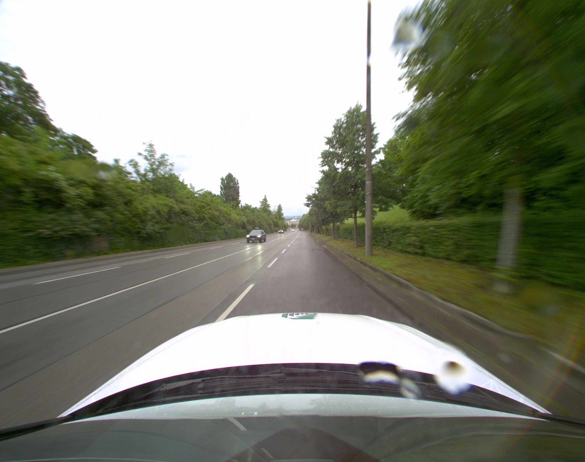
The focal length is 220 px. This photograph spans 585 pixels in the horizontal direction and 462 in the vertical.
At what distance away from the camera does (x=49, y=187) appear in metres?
10.4

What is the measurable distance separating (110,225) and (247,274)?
452 inches

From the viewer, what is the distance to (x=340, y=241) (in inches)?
736

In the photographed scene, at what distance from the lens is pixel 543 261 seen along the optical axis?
3545 millimetres

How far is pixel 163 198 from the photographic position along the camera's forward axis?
1973 centimetres

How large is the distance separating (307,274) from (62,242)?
12.5 metres

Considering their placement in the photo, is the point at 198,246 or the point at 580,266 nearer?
the point at 580,266

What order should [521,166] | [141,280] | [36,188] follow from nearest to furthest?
[521,166] < [141,280] < [36,188]

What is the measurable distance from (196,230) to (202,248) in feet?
20.3

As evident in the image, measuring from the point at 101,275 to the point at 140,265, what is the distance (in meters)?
2.29

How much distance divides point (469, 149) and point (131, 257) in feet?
52.4

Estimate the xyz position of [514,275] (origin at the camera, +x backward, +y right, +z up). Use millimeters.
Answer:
(-3936, 3914, -815)

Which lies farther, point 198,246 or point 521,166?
point 198,246

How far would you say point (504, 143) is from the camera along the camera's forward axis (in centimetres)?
339

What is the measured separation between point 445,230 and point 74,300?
9.21m

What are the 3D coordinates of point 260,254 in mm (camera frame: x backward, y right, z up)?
(-14223, -2364, -1604)

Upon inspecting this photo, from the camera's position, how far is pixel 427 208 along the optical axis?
11.0 meters

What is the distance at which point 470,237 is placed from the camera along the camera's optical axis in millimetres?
4980

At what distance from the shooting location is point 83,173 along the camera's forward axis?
1251cm

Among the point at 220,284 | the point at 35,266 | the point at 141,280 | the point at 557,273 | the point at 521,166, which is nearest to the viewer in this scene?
the point at 557,273

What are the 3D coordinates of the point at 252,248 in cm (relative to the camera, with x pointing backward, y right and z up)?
(-1932, -389, -163)

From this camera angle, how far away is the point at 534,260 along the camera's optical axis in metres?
3.71
